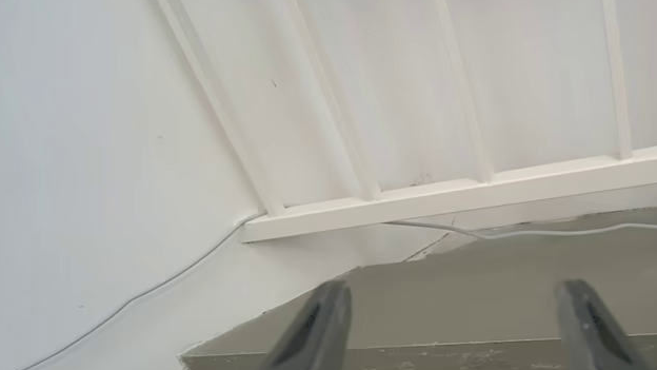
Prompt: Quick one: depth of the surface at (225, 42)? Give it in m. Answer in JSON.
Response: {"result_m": 0.893}

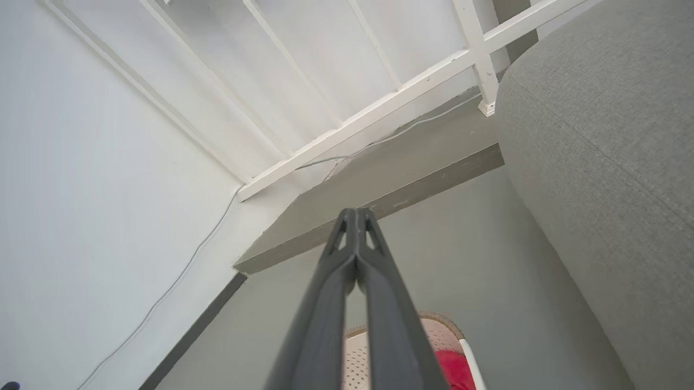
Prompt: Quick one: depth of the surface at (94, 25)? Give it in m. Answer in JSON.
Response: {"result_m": 0.644}

